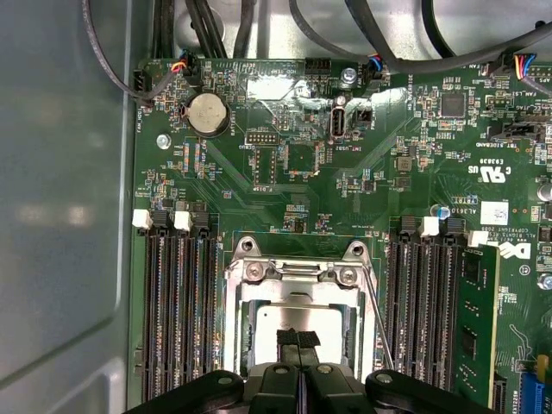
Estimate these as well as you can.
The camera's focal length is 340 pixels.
Q: Tell which is farther away: the spot at pixel x=100, y=153 or the spot at pixel x=47, y=14. Use a full sentence.
A: Between the spot at pixel x=100, y=153 and the spot at pixel x=47, y=14, the one lying at greater depth is the spot at pixel x=100, y=153.
Q: distance from camera to the spot at pixel x=87, y=275 (millimetres)? Use a full sentence.
A: The spot at pixel x=87, y=275 appears at a camera distance of 149 millimeters.
Q: Along the viewing direction, how far away is the spot at pixel x=249, y=68 (millimetres)? Use a full sentence.
A: From where the picture was taken, the spot at pixel x=249, y=68 is about 175 millimeters away.
Q: Depth estimate for the spot at pixel x=176, y=234, please. Measure in millimetres. Use a full sentence.
A: From the viewpoint of this photo, the spot at pixel x=176, y=234 is 171 millimeters away.
Q: Is distance camera to the spot at pixel x=125, y=172 smaller than 390 millimeters?
A: Yes
